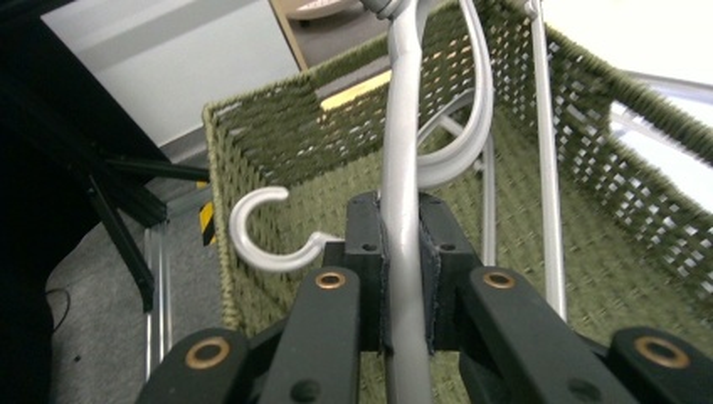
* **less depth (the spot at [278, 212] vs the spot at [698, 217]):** the spot at [698, 217]
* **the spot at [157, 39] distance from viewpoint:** 111 cm
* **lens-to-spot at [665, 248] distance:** 23 cm
